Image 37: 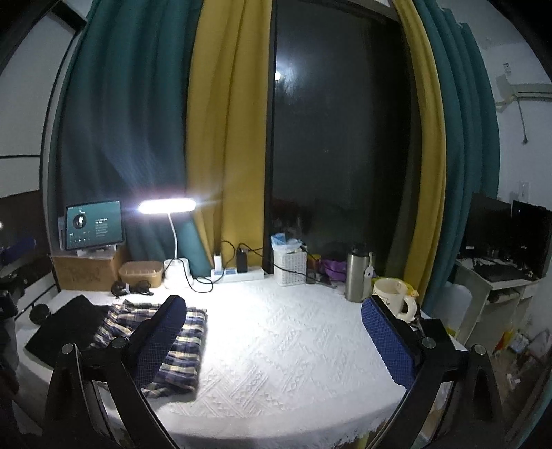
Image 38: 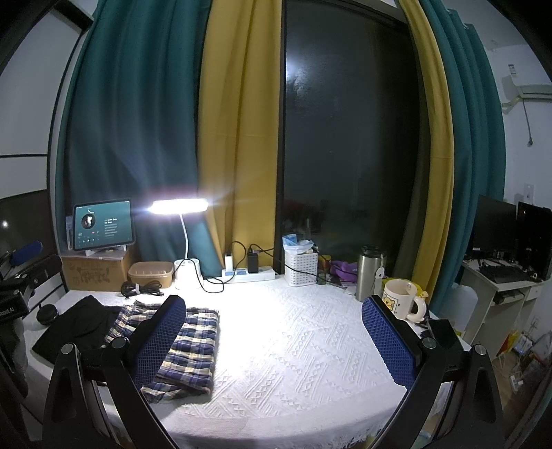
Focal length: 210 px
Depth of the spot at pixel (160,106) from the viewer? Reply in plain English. Roughly 51.4 centimetres.
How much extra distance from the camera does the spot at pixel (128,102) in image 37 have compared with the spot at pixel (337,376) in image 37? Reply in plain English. By about 15.0 centimetres.
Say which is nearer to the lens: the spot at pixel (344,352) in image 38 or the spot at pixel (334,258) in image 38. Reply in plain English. The spot at pixel (344,352) in image 38 is the nearer one.
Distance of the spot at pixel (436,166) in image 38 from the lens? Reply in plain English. I'd say 60.9 centimetres.
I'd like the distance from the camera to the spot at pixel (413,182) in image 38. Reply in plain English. Somewhere near 74.4 centimetres.
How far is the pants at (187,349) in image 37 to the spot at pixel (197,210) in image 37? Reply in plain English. Estimated: 40.4 centimetres.
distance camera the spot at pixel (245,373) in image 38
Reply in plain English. I'd estimate 34.5 centimetres.
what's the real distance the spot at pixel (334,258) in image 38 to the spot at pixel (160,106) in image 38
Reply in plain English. About 85.7 centimetres, straight-line.
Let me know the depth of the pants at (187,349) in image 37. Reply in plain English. It's about 36.5 centimetres away.
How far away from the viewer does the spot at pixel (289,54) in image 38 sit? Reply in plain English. Its depth is about 59.7 centimetres.
